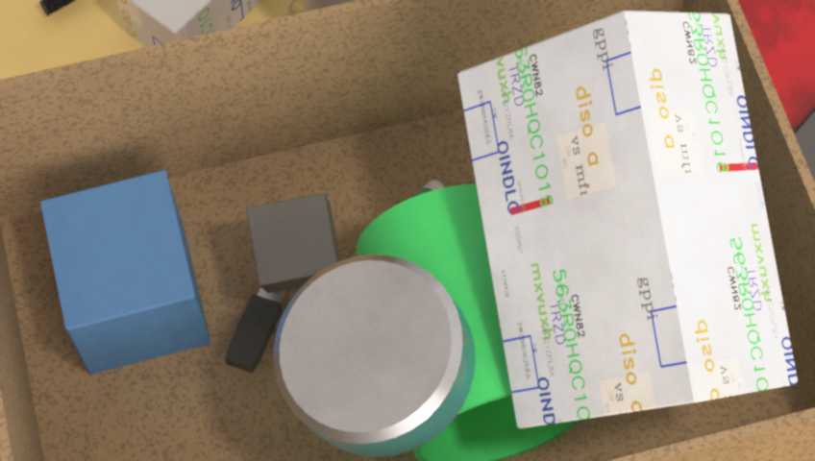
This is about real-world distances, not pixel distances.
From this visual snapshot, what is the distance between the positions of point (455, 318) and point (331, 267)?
2.44 inches

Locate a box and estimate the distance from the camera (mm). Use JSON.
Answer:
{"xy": [626, 219], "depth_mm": 744}

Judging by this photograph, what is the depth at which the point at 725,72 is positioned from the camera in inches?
30.40

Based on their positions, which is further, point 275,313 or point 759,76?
point 275,313

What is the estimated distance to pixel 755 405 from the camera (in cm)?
91.4

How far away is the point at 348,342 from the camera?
0.796m

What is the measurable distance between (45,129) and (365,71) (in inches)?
6.40

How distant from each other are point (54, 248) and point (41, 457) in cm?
10.2

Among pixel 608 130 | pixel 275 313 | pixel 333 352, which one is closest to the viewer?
pixel 608 130

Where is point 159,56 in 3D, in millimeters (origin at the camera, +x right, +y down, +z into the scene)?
(-118, -83, 875)

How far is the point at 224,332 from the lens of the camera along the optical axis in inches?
36.77

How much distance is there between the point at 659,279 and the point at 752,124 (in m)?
0.188

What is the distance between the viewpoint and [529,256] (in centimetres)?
78.7

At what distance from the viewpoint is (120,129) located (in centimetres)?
92.2

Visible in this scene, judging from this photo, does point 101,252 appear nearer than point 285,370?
No

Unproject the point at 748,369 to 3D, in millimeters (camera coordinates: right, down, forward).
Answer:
(138, 56, 747)

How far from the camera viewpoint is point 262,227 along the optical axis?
2.901 feet

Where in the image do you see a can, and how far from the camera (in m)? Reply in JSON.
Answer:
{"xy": [374, 355], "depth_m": 0.791}

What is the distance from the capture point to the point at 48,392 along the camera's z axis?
91.9 centimetres
